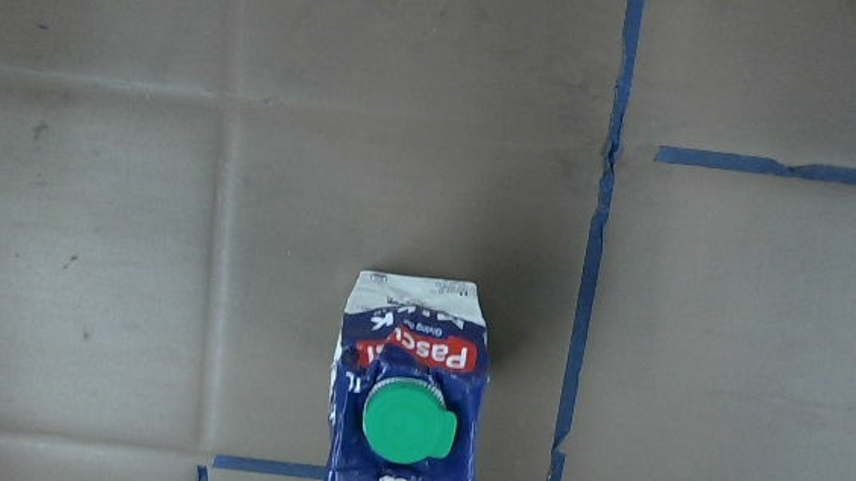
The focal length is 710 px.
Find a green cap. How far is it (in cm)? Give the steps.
Location: (407, 421)
Endpoints: (363, 421), (456, 421)
Size in the image = 456 − 363 = 93 px
Physical size ≈ 3.5 cm
Depth = focal length × physical size / size in the image = 710 × 3.5 / 93 = 26.7 cm
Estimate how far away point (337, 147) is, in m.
0.429
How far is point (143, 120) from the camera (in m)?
0.428
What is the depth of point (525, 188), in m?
0.432
